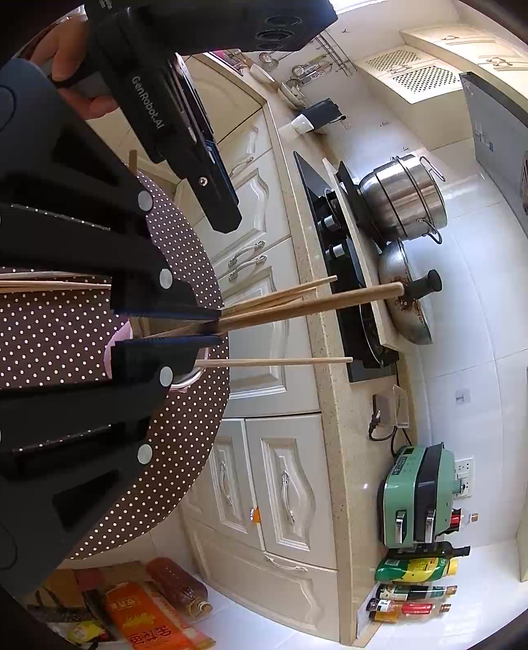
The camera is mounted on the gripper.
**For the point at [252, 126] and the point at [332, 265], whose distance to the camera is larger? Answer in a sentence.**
It would be the point at [252, 126].

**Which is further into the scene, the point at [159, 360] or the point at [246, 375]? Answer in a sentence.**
That's the point at [246, 375].

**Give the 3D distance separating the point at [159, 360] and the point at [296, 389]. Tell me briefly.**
roughly 44 cm

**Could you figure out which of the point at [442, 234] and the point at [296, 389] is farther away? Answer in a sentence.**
My answer is the point at [442, 234].

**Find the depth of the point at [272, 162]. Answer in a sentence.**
I'd say 66 cm.

